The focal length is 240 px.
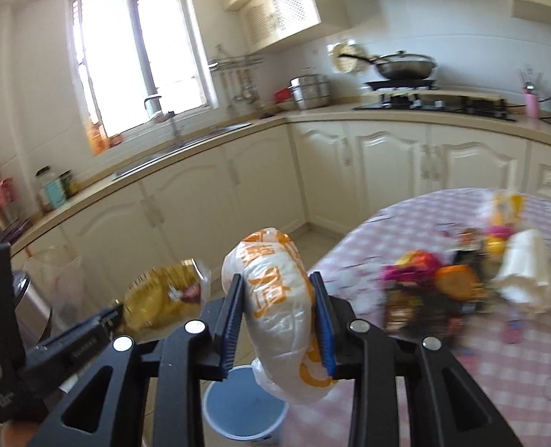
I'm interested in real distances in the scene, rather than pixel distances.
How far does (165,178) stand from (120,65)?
1.061 metres

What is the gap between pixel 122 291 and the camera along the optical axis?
3.190 ft

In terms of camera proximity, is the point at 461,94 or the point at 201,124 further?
the point at 201,124

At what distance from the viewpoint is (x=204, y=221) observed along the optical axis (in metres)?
1.162

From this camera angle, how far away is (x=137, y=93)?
4.272 feet

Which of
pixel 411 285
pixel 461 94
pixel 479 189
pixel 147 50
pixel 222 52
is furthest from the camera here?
pixel 222 52

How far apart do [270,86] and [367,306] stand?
6.360 feet

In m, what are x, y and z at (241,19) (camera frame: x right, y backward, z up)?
(-0.266, -1.406, 1.595)

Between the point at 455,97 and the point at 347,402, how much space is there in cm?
119.6

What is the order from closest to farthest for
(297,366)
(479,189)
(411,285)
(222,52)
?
(297,366), (411,285), (479,189), (222,52)

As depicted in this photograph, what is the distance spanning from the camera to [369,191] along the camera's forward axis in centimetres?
109.8

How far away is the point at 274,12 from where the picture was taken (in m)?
1.176

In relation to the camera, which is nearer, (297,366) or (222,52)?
(297,366)

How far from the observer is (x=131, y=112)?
4.348 ft

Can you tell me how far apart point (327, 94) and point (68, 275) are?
176.3 cm

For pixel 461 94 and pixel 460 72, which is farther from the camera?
pixel 460 72

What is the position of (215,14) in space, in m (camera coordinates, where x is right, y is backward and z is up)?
(-0.451, -1.294, 1.577)

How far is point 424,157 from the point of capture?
78.8 cm

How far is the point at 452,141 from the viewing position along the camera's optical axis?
2.162 feet

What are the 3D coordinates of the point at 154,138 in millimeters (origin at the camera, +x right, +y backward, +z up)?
(-778, -1365, 540)

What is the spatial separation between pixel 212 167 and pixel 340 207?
2.326ft

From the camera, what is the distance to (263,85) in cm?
171.4

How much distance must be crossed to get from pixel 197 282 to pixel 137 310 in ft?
0.180
